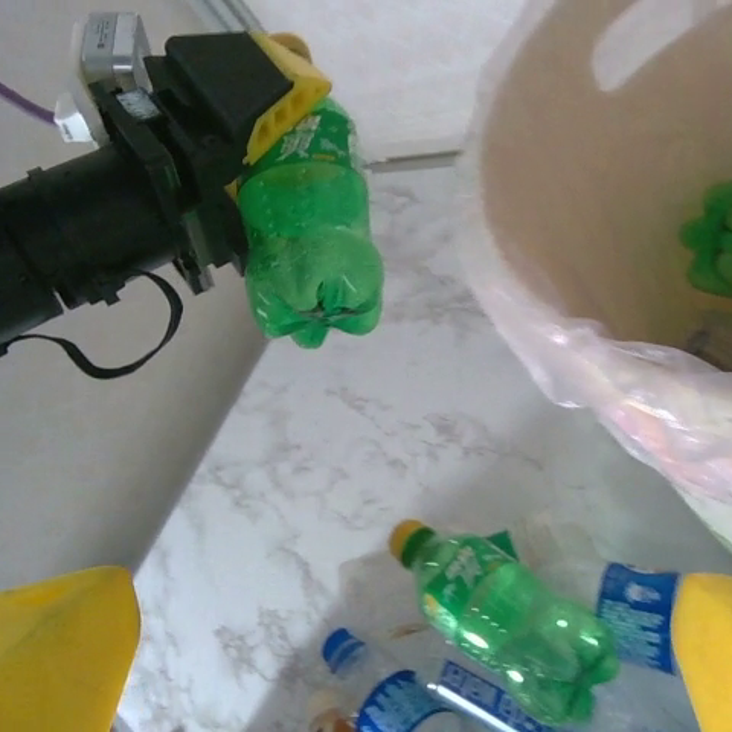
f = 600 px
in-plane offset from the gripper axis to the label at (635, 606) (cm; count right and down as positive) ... [12.9, 18.9]
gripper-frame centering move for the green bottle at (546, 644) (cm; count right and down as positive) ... [7.3, 18.7]
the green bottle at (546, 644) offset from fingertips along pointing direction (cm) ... 15.4
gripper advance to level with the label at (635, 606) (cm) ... 18.3
